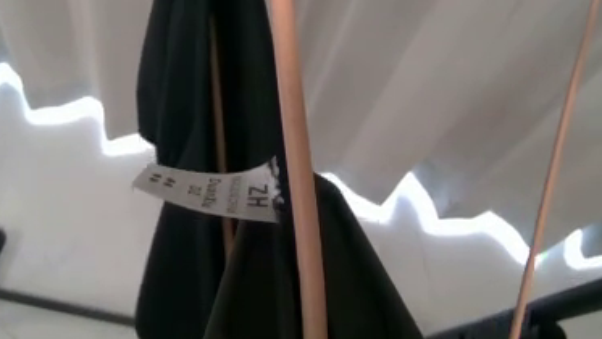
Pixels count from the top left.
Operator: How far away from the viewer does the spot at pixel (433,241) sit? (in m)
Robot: 1.271 metres
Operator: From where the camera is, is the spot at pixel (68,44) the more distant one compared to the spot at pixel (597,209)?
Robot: no
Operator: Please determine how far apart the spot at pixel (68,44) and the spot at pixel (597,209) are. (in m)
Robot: 1.176 metres
